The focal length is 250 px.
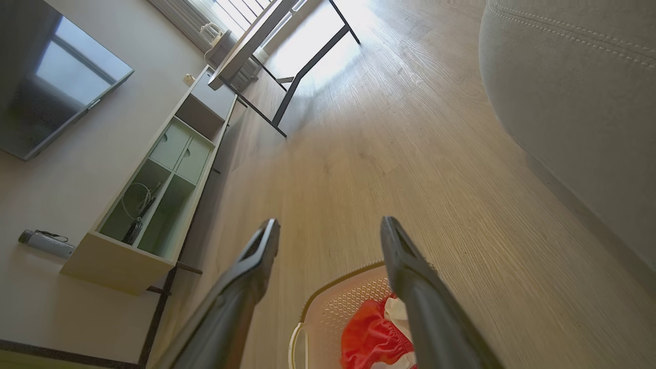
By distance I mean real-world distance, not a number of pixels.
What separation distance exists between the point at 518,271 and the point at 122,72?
2.605 meters

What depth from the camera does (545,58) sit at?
0.808 feet

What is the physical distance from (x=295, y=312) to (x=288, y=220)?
1.171 feet

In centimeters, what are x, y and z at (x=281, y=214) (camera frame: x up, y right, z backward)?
(-12.9, -19.4, -106.2)

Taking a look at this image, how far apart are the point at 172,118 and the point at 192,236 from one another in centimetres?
77.9

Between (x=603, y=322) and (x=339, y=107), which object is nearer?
(x=603, y=322)

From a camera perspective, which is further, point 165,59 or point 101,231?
point 165,59

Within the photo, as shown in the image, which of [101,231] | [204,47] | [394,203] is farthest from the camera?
[204,47]

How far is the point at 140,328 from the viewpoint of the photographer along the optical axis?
4.143 feet

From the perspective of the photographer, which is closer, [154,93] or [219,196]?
[219,196]

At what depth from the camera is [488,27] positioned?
325 mm

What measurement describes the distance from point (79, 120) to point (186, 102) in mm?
647

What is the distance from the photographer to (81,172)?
54.19 inches

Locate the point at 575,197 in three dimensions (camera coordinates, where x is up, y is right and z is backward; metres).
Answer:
(-0.024, 0.423, -0.420)

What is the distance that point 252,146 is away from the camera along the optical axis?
1789mm

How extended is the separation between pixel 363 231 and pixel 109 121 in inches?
75.65

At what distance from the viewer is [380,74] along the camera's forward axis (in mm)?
1103

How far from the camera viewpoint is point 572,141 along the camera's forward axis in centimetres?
26.4

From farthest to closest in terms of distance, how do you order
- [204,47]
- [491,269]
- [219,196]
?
[204,47]
[219,196]
[491,269]

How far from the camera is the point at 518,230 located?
455mm

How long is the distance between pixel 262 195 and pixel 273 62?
208.3cm

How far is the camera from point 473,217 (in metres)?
0.524

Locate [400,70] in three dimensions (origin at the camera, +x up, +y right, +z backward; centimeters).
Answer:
(45.5, 29.3, -101.5)
